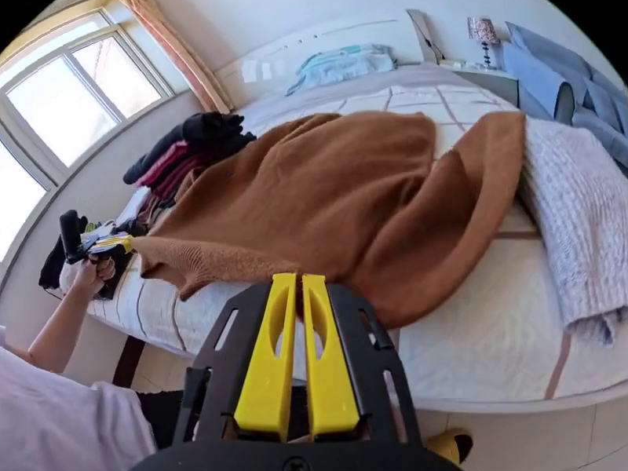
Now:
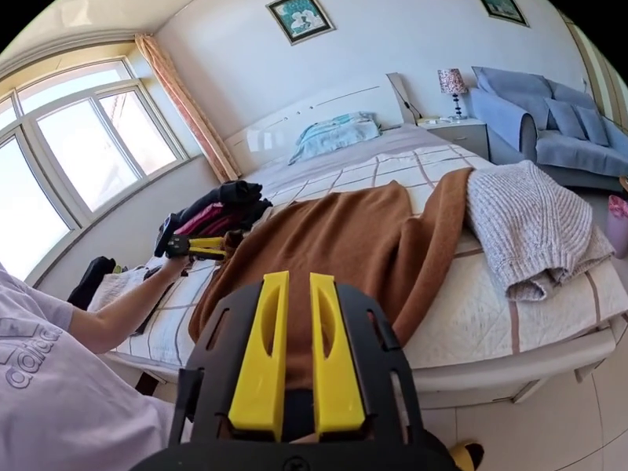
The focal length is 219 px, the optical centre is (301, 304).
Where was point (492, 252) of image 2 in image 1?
[562, 252]
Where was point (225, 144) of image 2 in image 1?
[215, 76]
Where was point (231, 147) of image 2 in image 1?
[222, 79]
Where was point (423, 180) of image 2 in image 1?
[449, 119]
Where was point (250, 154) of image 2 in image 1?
[244, 85]
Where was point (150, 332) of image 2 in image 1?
[118, 298]
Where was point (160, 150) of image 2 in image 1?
[143, 90]
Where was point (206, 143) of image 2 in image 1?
[193, 77]
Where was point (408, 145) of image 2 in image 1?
[429, 81]
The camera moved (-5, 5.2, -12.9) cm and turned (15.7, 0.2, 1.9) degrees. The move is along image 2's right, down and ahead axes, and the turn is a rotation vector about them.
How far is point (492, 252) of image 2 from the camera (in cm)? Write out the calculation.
Same point in image 1: (562, 252)
Lens distortion: too large to triangulate
Depth ~ 24.1 cm
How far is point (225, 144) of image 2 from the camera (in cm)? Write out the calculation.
Same point in image 1: (215, 76)
Lens distortion: too large to triangulate
Depth ~ 206.9 cm
